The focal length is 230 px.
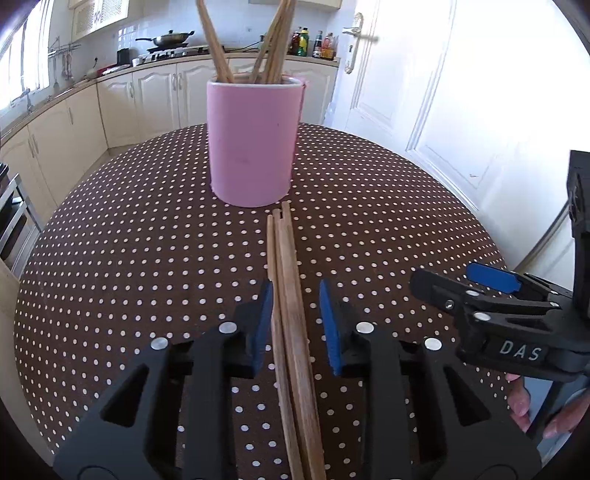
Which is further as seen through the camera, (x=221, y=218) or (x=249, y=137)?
(x=221, y=218)

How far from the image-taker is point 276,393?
102 mm

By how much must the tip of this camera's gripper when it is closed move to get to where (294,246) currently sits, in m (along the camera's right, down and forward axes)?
(-0.002, -0.021, 0.043)

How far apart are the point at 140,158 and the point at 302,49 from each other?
1.727 metres

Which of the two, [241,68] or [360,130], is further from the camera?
[241,68]

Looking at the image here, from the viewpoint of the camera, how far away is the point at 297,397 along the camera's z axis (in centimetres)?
9.8

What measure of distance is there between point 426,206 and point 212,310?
25.7 cm

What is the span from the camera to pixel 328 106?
5.127 feet

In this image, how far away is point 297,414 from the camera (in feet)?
0.302

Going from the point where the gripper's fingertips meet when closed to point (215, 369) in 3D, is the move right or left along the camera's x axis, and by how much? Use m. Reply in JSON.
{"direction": "left", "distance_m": 0.024}

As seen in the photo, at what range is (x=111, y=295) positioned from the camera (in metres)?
0.121

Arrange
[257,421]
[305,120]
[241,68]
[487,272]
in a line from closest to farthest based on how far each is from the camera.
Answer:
1. [257,421]
2. [487,272]
3. [241,68]
4. [305,120]

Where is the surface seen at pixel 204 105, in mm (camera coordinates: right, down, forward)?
(-701, -931, 1449)

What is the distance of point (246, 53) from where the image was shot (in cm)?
122.9

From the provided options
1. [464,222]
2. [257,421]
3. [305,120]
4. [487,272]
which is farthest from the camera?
[305,120]

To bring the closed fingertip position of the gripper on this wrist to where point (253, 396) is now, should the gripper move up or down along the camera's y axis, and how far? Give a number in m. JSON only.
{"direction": "down", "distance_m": 0.058}

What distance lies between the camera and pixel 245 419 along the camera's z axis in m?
0.087

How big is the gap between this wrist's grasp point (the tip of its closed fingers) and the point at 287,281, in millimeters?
18

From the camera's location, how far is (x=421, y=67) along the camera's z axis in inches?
14.44

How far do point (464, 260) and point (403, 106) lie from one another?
0.441 meters

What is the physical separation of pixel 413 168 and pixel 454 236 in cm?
14.4

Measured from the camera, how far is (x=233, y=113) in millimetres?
140

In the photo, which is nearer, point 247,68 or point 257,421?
point 257,421

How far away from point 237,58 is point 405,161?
1.541 m

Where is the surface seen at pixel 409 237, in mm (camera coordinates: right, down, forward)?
(112, 9, 207)

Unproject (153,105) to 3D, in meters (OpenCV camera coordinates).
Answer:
(-1.122, -0.957, 1.327)

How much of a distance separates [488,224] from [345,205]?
0.316m
